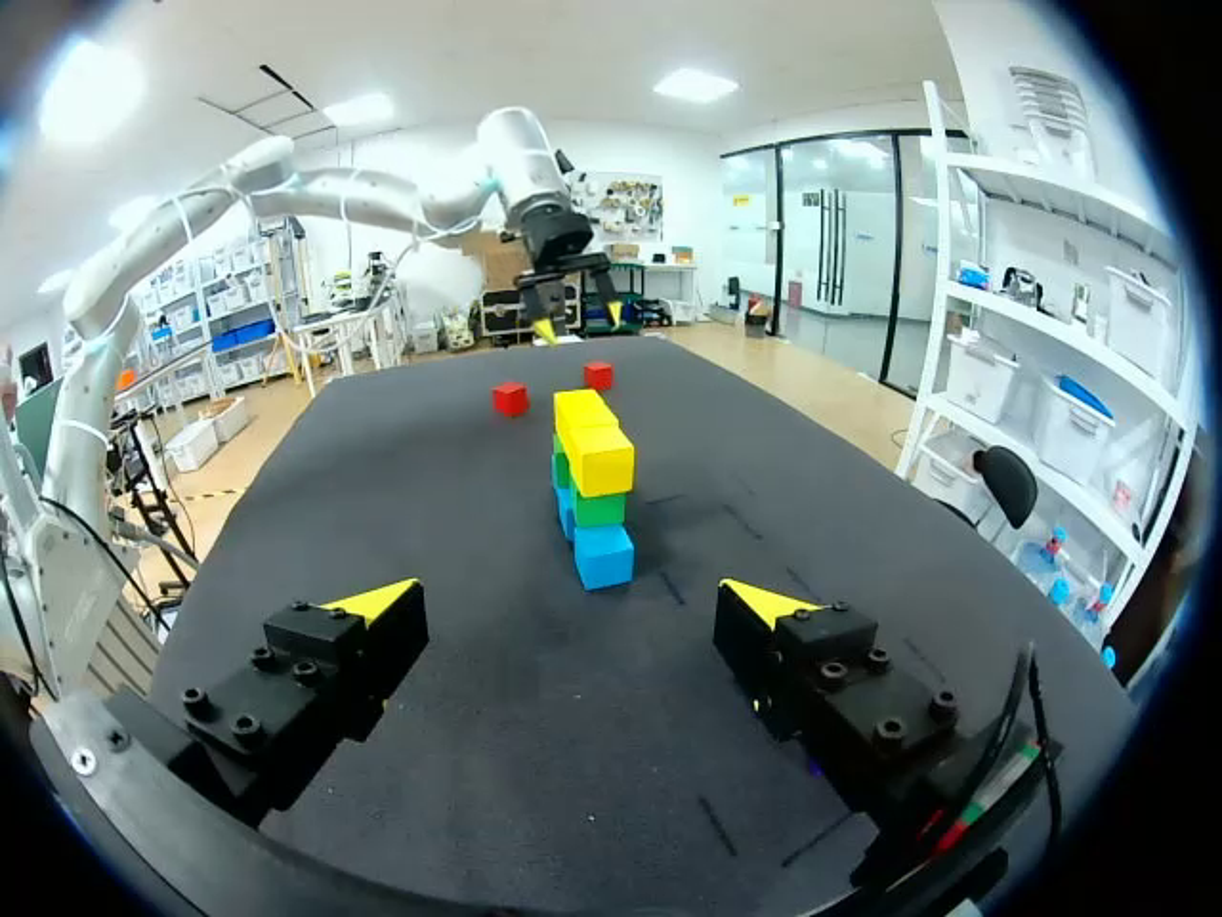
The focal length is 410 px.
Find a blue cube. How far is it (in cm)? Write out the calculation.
Position in the image: (604, 553)
Edges: (575, 557), (632, 557)
Apparent size = 632 - 575 = 57 px
Actual size: about 3.4 cm
Depth = focal length * actual size / apparent size = 410 * 3.4 / 57 = 24.5 cm
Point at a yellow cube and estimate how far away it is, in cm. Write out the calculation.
Position in the image: (600, 453)
Edges: (594, 427), (605, 495)
Apparent size = sqrt((605 - 594)^2 + (495 - 427)^2) = 69 px
Actual size: about 3.9 cm
Depth = focal length * actual size / apparent size = 410 * 3.9 / 69 = 23.2 cm
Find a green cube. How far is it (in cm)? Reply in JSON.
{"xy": [592, 511], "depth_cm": 24.3}
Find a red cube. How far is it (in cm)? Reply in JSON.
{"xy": [510, 400], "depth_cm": 47.5}
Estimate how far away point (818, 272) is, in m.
3.313
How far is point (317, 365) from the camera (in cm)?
343.8
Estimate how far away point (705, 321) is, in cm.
470.6
